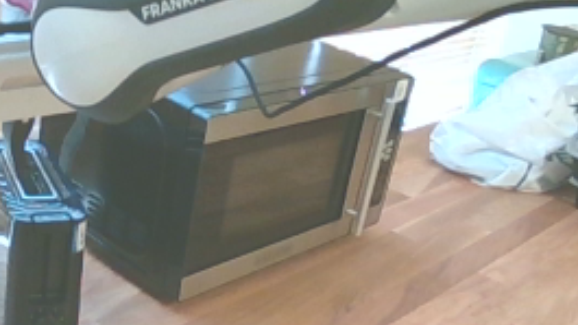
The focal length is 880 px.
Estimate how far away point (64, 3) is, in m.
0.522
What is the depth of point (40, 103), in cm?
72.9
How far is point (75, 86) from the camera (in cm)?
53.6
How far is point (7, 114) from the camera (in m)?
0.719
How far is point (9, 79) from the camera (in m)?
0.690
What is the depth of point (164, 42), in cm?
49.5
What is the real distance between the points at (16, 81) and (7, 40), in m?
0.037
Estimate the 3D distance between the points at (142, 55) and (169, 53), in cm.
1.8
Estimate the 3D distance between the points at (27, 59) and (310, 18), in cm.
30.4
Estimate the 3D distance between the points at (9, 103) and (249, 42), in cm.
30.3
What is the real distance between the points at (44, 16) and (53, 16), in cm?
0.8
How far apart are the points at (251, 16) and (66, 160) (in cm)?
41.6
